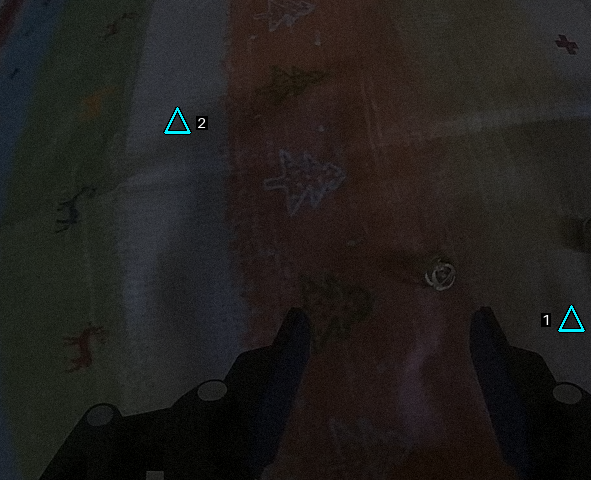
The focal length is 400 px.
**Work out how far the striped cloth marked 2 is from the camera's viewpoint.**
22.6 centimeters or so.

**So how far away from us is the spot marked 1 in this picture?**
Around 15.8 centimeters.

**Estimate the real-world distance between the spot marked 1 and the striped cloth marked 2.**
24.6 centimeters or so.

